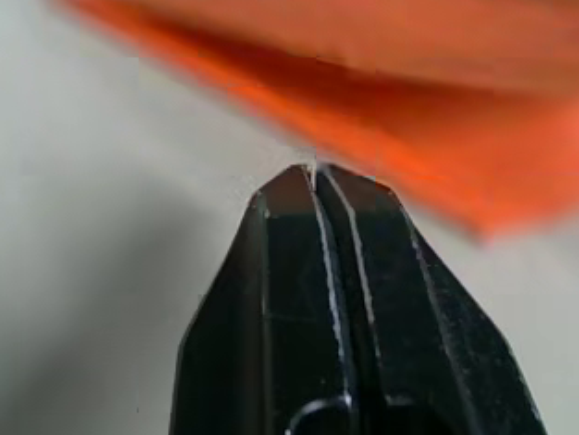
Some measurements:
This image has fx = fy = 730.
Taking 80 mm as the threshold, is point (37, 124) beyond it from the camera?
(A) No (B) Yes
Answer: B
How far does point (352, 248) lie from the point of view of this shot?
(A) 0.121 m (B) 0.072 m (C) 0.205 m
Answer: B
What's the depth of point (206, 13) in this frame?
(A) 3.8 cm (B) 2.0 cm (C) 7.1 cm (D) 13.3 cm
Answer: D
